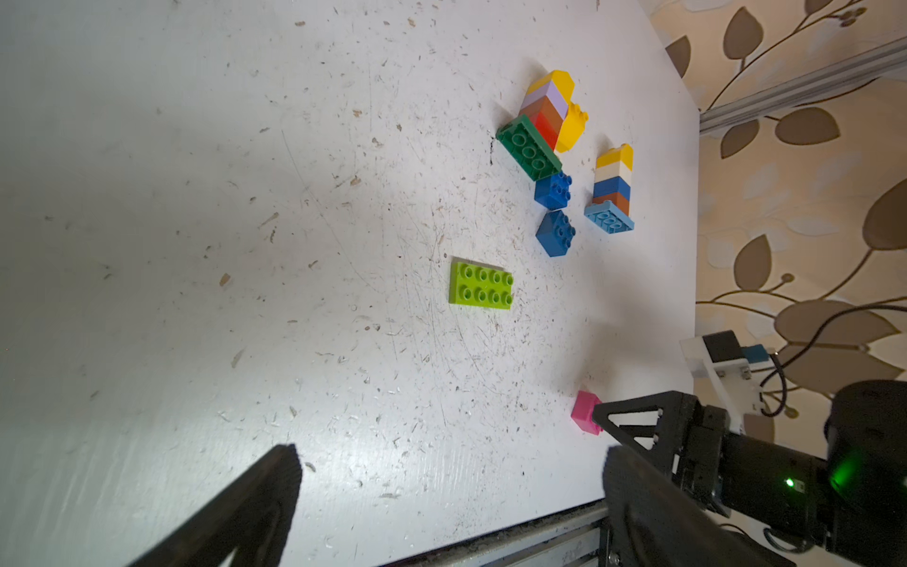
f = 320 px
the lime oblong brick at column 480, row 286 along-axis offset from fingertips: 171 mm
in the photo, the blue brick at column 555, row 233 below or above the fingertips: Above
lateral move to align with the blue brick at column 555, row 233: 102 mm right
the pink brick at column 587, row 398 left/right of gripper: Right
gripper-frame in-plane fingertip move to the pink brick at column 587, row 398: 151 mm right, 178 mm down
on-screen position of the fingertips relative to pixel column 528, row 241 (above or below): Below
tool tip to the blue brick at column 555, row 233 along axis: 237 mm
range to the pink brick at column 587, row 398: 353 mm
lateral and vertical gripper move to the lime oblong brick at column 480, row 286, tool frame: 23 mm right, 32 mm down
